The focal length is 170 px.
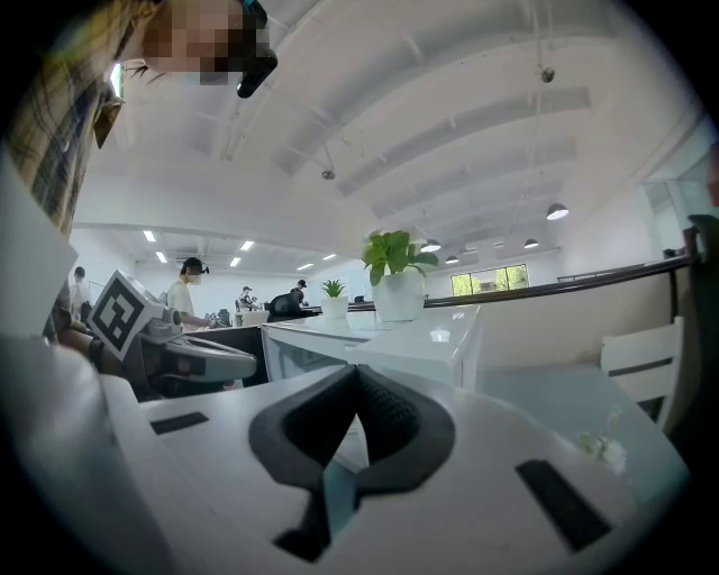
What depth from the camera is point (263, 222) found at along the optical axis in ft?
8.563

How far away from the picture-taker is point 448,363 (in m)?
0.102

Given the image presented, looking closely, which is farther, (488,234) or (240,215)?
(488,234)

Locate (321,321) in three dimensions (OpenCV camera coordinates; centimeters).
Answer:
(-7.9, 7.9, 34.2)

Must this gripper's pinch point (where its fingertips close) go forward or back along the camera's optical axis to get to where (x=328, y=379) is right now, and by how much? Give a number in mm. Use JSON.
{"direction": "back", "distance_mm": 22}

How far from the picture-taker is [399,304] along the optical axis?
22.6 centimetres

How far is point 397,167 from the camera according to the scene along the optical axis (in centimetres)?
291.4

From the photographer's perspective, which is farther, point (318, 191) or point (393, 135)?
point (318, 191)

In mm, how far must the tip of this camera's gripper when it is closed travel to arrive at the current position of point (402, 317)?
138

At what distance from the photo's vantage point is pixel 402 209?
4.090 m

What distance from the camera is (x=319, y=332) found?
0.738 ft

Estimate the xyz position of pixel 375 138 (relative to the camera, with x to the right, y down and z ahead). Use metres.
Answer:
(0.260, -2.398, 2.291)

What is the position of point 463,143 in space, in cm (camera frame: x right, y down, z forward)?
(179.6, -244.6, 216.4)

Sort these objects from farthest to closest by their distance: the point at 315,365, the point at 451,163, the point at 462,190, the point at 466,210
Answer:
the point at 466,210, the point at 462,190, the point at 451,163, the point at 315,365

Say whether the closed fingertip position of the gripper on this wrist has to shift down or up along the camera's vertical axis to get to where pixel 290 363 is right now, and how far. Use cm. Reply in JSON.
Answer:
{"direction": "down", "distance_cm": 16.3}

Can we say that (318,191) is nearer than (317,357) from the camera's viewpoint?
No

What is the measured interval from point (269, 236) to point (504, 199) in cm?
515.1

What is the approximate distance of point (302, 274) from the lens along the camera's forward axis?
5504 mm

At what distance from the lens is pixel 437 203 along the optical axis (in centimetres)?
369.0

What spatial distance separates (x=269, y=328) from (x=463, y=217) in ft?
16.043

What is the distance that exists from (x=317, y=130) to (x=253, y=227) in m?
1.840

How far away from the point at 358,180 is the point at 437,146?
5.482ft

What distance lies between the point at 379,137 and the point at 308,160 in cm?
127.1

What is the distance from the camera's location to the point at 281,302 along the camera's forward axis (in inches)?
48.09

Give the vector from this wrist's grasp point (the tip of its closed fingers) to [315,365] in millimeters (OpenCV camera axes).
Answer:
(-131, 198, 374)

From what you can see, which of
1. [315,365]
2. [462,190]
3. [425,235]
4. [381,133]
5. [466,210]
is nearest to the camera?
[315,365]

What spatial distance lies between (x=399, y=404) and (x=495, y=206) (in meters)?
5.026
